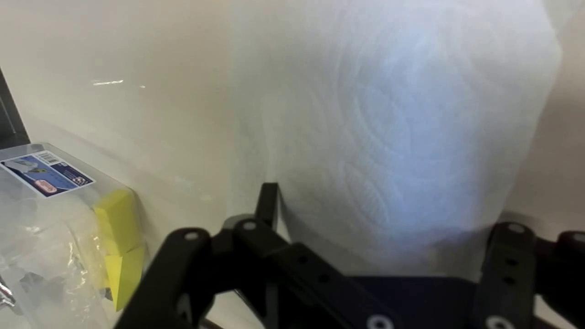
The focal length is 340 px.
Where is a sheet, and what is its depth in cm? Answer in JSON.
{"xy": [411, 119], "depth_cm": 13.1}
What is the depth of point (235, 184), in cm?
23.6
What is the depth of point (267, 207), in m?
0.14
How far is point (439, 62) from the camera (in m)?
0.12
